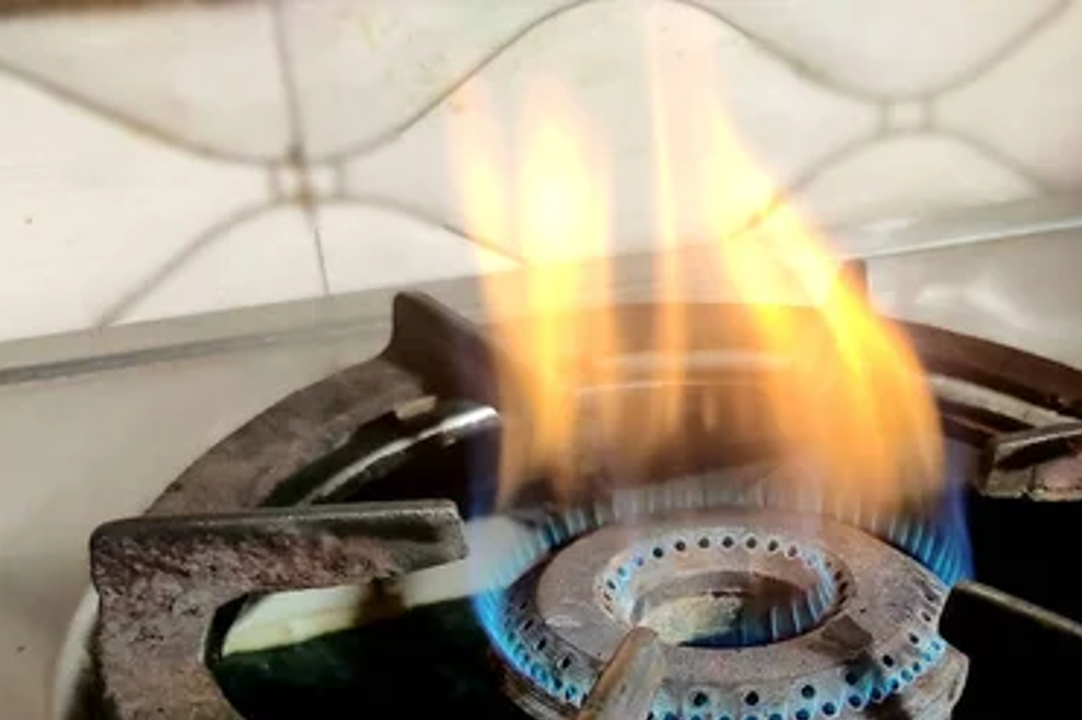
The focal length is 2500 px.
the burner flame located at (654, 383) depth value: 0.502 meters.
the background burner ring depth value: 0.432 meters.
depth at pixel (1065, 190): 0.603 meters.
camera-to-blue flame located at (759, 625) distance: 0.469 meters.
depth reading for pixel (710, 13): 0.541 meters.
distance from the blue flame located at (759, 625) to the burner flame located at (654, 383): 0.063 meters.
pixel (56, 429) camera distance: 0.501 meters.
